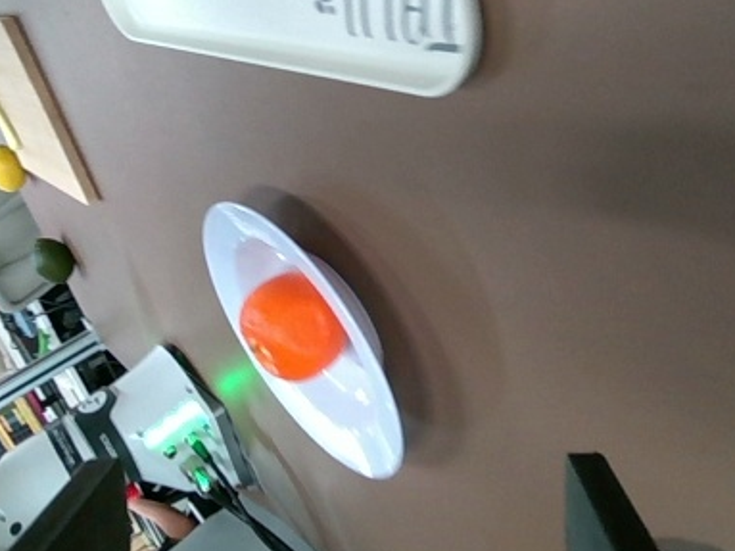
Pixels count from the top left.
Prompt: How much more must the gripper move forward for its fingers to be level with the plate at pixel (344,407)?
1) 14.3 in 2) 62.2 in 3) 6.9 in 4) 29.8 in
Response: 1

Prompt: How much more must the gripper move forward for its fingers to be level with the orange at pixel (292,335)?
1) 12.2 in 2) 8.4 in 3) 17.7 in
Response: 1

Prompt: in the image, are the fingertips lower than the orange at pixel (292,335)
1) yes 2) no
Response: 1

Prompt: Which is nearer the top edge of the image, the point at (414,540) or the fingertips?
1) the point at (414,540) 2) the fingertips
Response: 2

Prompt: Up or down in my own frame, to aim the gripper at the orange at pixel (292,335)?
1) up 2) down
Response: 2

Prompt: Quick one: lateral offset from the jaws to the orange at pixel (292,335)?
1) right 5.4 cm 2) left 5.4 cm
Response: 2

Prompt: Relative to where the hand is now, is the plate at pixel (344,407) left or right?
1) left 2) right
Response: 1

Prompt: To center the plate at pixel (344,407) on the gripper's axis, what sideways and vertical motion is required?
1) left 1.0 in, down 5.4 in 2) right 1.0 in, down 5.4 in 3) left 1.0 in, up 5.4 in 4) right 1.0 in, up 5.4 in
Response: 1

